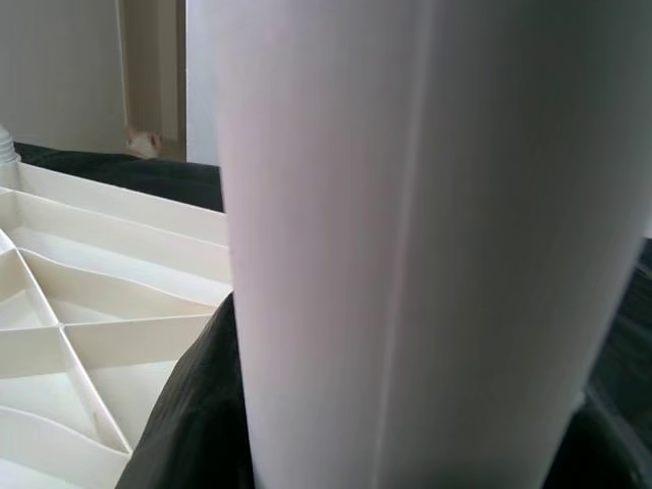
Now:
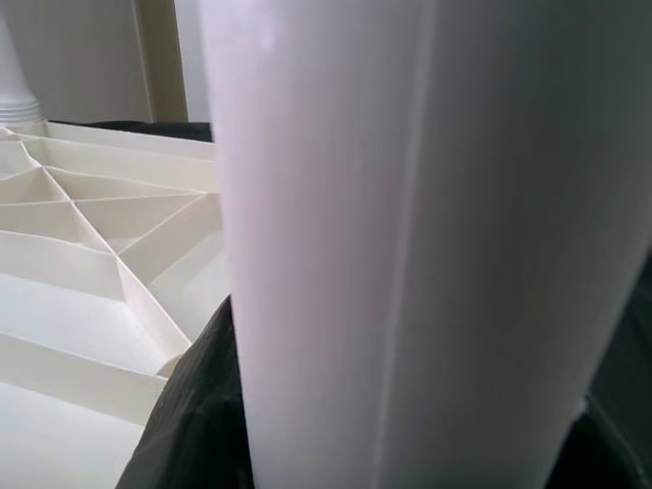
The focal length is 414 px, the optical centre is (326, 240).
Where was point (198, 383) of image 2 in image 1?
on the gripper
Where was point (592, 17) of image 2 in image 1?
out of view
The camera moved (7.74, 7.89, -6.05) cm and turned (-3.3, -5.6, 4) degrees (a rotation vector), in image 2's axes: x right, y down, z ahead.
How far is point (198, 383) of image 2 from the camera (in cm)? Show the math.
In image 1: it moves with the camera, so can't triangulate
Depth by eye ~ 6.1 cm
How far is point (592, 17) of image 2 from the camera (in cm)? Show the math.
In image 1: out of view, so can't triangulate
Depth by eye ~ 4.0 cm
